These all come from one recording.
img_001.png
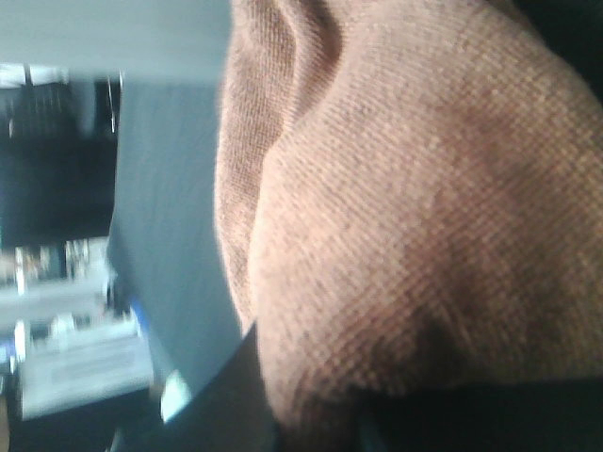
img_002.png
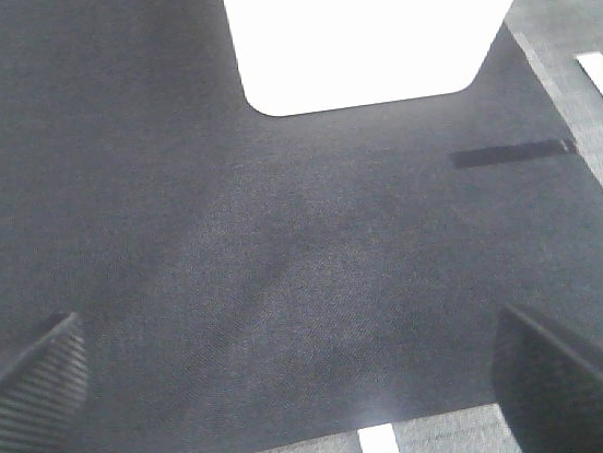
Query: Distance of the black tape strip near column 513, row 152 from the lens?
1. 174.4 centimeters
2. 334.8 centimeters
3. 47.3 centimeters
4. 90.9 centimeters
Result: 3
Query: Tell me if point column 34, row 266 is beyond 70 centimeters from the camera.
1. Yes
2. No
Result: 2
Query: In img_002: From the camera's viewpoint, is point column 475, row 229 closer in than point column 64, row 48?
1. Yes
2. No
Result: 1
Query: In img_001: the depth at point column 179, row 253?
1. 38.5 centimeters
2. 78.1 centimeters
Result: 1
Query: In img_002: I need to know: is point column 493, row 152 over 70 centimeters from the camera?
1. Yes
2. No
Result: 2
